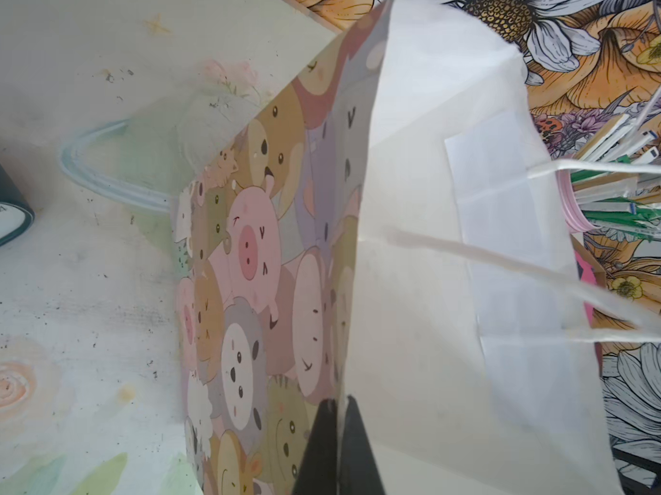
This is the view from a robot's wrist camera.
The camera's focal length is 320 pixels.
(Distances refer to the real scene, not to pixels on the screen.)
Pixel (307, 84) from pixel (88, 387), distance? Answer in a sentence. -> I'd say 297 millimeters.
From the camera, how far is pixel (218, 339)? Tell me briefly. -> 196 millimeters or so.
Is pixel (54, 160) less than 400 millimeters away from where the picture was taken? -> Yes.
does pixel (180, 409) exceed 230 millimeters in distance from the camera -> Yes.
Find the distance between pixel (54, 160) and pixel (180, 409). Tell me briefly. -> About 233 millimeters, straight-line.
